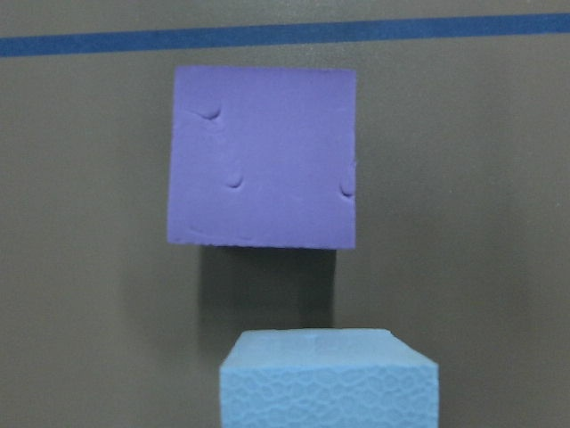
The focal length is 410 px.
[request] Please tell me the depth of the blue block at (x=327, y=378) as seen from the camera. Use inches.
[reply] 4 in
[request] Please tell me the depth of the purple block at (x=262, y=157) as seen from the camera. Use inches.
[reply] 5 in
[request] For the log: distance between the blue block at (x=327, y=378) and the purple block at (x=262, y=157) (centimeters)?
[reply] 7 cm
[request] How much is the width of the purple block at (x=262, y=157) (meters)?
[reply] 0.06 m
